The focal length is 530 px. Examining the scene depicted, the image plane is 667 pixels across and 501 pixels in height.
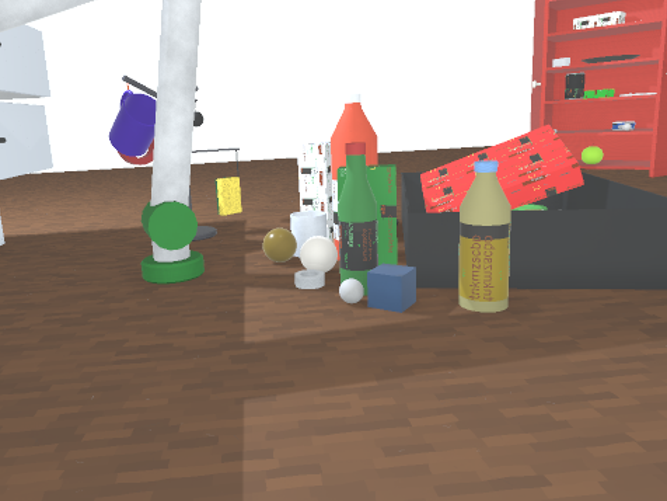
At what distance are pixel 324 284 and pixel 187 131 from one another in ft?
1.17

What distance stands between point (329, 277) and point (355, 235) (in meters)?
0.15

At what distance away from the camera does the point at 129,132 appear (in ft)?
3.56

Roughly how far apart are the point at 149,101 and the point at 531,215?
0.82m

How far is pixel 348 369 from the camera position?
58.5 cm

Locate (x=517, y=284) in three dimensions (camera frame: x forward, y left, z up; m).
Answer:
(0.832, -0.279, -0.050)

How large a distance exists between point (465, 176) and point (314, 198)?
35.7cm

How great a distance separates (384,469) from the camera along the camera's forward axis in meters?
0.42

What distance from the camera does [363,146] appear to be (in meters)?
0.79

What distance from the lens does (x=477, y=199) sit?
0.72 metres

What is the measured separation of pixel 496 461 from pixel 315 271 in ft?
1.65

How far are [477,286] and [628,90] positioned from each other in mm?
2165

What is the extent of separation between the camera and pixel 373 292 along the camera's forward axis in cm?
76.3

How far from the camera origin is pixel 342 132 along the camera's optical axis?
96.2 cm

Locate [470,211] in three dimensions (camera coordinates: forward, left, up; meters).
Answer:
(0.719, -0.181, 0.053)

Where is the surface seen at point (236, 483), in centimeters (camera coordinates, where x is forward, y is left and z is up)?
(40.6, 7.5, -17.8)

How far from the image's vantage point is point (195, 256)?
37.64 inches

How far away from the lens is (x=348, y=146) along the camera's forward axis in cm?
78.6
